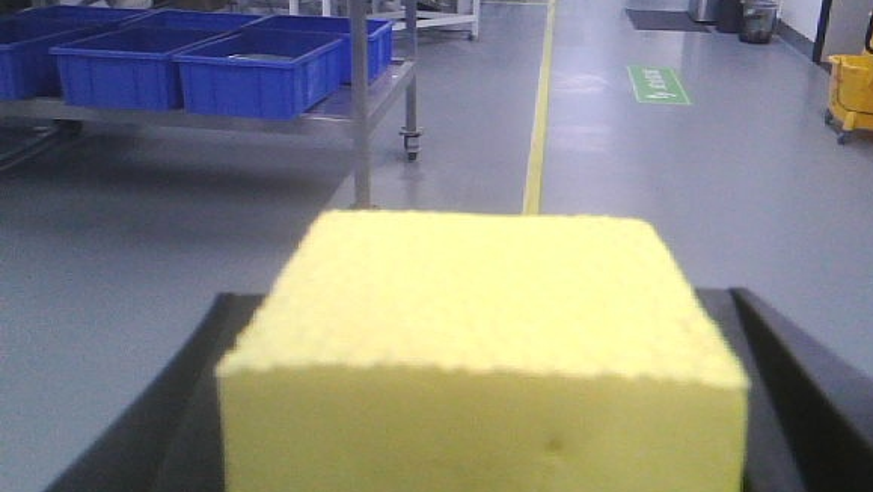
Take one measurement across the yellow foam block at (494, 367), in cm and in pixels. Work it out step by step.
Actual span ≈ 5.0 cm
Opposite edges: (217, 367), (741, 367)
Apparent span = 741 - 217 = 524 px
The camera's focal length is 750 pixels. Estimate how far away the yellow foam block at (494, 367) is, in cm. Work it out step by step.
Depth = focal length × actual span / apparent span = 750 × 5.0 / 524 = 7.2 cm
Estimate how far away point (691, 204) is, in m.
2.48
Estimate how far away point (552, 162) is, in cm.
280.2
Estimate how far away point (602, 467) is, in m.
0.07
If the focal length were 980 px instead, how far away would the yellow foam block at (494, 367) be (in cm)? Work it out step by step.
Depth = focal length × actual span / apparent span = 980 × 5.0 / 524 = 9.4 cm
